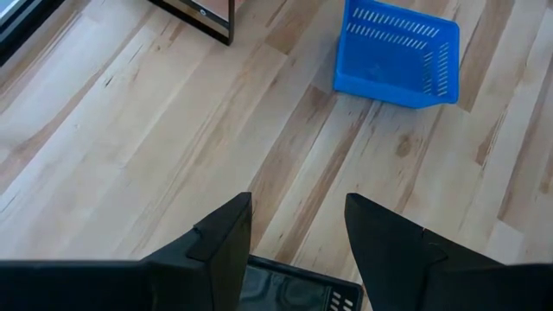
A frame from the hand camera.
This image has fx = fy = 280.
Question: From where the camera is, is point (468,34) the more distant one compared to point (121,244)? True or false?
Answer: True

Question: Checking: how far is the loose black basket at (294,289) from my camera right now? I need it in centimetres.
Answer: 31

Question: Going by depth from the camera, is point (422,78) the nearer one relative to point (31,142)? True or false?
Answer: False

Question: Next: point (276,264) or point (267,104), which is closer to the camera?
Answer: point (276,264)

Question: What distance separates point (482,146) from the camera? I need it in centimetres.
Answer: 39

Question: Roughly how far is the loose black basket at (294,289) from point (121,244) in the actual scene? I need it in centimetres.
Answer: 20

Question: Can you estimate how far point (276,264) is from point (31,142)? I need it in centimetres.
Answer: 31

